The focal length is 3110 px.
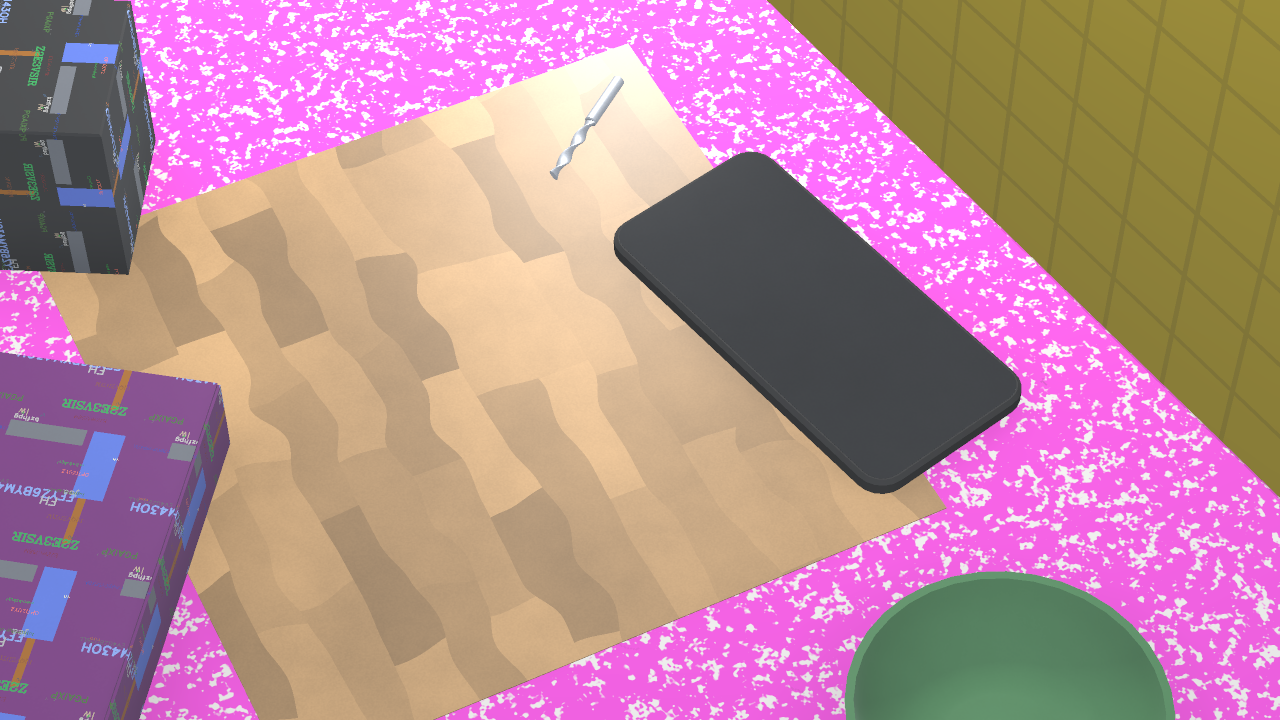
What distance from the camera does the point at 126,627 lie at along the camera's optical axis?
1.037m

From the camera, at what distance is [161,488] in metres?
1.073

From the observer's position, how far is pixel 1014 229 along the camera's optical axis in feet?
5.969

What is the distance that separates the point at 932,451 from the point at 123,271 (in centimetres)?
31.3

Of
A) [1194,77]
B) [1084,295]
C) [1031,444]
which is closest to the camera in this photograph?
[1031,444]

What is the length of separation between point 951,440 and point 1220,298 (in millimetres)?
583

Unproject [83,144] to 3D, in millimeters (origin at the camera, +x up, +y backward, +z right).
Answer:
(78, -1122, -201)

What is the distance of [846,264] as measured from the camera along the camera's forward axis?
117.2 centimetres

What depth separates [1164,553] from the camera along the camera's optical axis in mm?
1099

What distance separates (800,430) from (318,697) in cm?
20.3

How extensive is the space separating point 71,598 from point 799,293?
11.66 inches

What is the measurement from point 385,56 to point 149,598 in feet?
0.968

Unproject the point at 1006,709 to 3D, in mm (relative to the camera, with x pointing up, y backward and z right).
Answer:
(-118, -1054, 124)

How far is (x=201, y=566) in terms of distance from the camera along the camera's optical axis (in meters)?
1.095

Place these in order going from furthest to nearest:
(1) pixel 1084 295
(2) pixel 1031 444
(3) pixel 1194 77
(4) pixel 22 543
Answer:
(1) pixel 1084 295, (3) pixel 1194 77, (2) pixel 1031 444, (4) pixel 22 543

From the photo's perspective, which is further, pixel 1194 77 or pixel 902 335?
pixel 1194 77

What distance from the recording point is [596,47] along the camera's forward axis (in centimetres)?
125.5

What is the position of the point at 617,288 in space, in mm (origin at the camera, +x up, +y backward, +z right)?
(27, -1175, -9)

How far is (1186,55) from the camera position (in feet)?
5.203

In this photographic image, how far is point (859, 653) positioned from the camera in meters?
1.038

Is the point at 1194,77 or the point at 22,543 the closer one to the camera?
the point at 22,543
